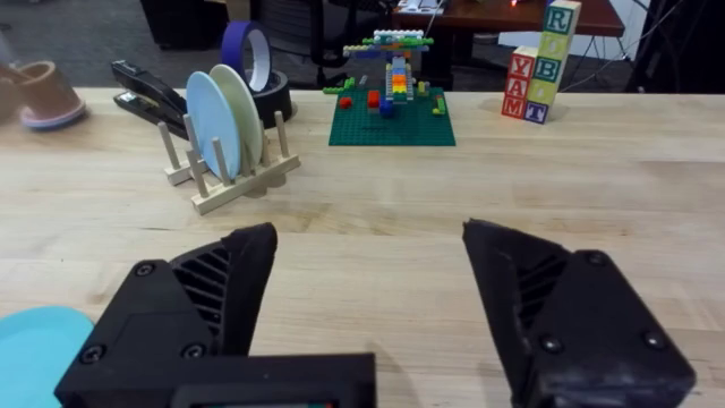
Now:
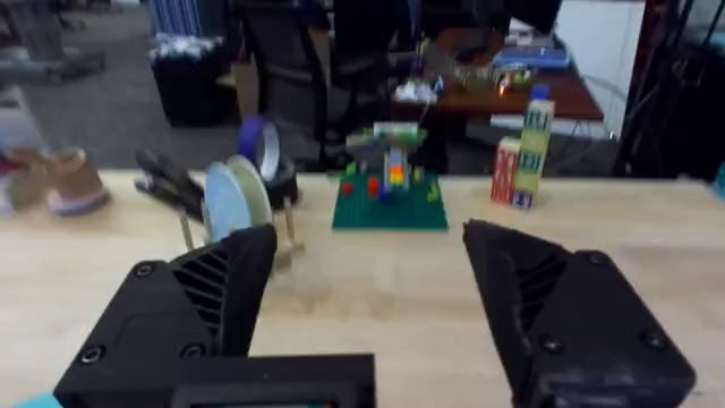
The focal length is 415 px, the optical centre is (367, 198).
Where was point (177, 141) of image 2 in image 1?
[167, 64]
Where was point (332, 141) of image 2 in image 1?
[330, 62]
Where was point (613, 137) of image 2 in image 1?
[627, 58]
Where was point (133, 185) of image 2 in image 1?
[112, 101]
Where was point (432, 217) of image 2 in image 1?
[438, 133]
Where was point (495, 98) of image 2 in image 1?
[506, 9]
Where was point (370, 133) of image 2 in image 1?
[370, 42]
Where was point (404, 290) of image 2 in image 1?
[407, 208]
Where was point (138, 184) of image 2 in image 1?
[117, 99]
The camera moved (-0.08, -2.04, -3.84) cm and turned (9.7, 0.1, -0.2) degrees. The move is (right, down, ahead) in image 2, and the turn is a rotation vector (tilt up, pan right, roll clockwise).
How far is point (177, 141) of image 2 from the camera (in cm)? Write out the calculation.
In image 1: (167, 64)
Lens distortion: small
Corrected for the turn = (167, 64) rotated by (-9.7, -0.1, 0.2) degrees = (174, 137)
Parallax in y = 137 − 141 = -4 px, too small to triangulate
Depth ≈ 311.9 cm
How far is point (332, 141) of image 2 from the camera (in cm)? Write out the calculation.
In image 1: (330, 62)
Lens distortion: small
Corrected for the turn = (330, 62) rotated by (-9.7, -0.1, 0.2) degrees = (331, 136)
Parallax in y = 136 − 141 = -5 px, too small to triangulate
Depth ≈ 206.9 cm
